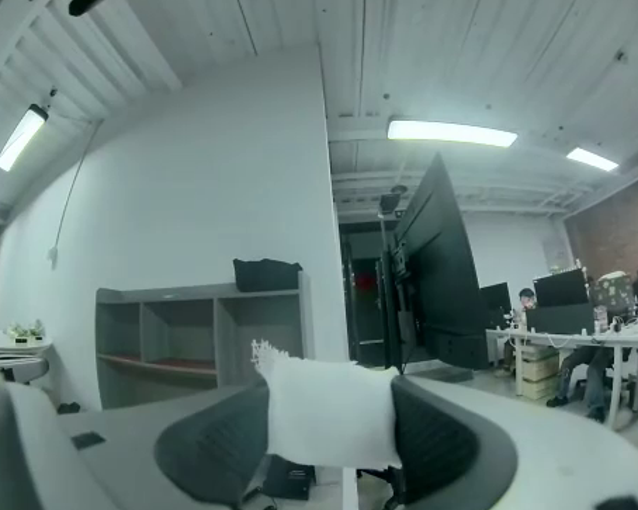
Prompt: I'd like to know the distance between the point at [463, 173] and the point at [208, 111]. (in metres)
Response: 2.79

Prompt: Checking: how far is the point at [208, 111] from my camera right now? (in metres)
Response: 0.96

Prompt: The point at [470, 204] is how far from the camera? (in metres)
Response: 2.95

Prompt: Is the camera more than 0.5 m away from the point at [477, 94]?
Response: Yes.

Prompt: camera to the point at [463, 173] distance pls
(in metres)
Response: 2.30

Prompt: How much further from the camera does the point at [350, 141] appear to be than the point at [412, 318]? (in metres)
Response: 0.87

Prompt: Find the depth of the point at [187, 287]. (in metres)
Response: 0.71

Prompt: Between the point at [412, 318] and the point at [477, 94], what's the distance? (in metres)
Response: 1.99

